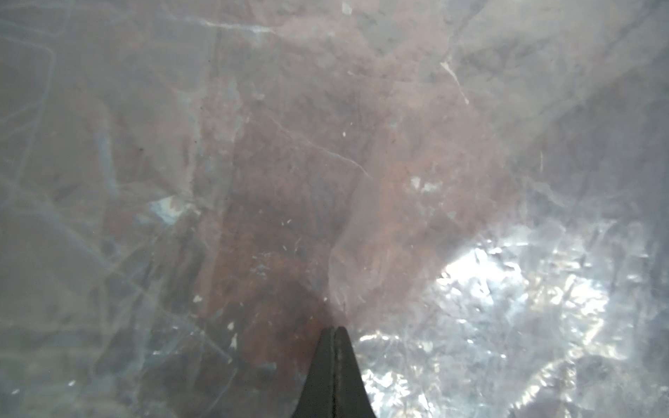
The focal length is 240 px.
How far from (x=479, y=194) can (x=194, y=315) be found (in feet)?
0.467

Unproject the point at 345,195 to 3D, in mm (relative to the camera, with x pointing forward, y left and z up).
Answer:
(106, -5, 6)

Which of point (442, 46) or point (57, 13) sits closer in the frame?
point (57, 13)

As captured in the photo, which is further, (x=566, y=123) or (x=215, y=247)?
(x=566, y=123)

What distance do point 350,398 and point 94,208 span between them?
0.328ft

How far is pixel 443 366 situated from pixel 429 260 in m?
0.046

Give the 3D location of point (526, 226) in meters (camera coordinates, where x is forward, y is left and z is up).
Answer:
(0.135, -0.110, -0.009)

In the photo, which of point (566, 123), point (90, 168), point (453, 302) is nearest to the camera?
point (90, 168)

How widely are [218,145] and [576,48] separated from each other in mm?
242

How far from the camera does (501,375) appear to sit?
120 millimetres

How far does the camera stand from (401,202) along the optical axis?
0.113 m

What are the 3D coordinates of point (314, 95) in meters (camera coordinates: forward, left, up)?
(0.106, 0.009, 0.048)

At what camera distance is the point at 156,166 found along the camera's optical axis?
86mm

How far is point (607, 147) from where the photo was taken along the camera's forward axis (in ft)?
0.538

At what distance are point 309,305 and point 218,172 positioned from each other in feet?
0.201

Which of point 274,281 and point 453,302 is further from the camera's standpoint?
point 453,302

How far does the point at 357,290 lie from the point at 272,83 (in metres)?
0.092

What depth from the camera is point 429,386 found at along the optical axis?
10.8cm

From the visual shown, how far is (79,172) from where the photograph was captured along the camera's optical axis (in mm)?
80

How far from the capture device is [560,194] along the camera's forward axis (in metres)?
0.146

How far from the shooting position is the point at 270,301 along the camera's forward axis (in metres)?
0.093

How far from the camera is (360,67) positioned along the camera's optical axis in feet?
0.376

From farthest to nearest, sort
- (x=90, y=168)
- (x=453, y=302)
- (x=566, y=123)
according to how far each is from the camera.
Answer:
(x=566, y=123), (x=453, y=302), (x=90, y=168)
